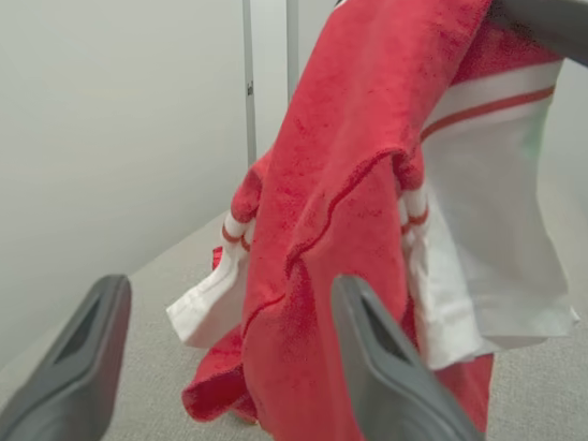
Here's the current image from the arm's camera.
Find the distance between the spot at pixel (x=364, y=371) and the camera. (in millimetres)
About 83 mm from the camera.

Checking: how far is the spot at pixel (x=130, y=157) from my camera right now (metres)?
0.996 m, roughly.

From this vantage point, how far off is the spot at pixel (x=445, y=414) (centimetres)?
It's about 7.2 cm away.

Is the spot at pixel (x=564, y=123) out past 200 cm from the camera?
no

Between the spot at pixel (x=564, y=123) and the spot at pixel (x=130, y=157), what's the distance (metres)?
About 0.967 m.

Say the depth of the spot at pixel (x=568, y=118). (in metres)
1.248 m, roughly.

